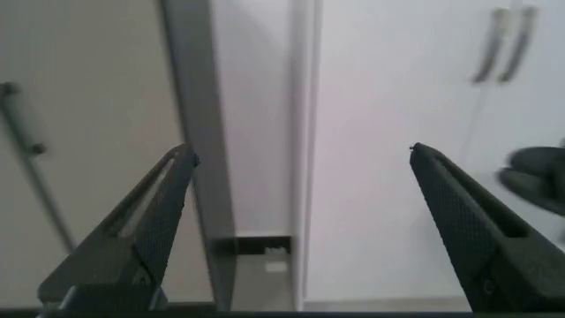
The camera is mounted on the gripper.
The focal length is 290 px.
- i need the depth for the surface at (357,91)
Tell me briefly.
- The depth is 36.7 cm.
- Okay, the surface at (398,38) versus the surface at (61,172): which one's closer to the camera? Tell me briefly.
- That's the surface at (398,38).
- Compare the depth of the surface at (417,197) and the surface at (124,146); which is closer to the camera? Tell me briefly.
- The surface at (124,146) is the nearer one.
- distance from camera to the surface at (79,89)? Tell me briefly.
- Around 34.6 cm.
- need distance the surface at (417,197) to the surface at (398,38)
Tell me briefly.
- Around 24.2 cm.
- What's the depth to the surface at (118,25)? Tell me briefly.
- 31.5 cm.
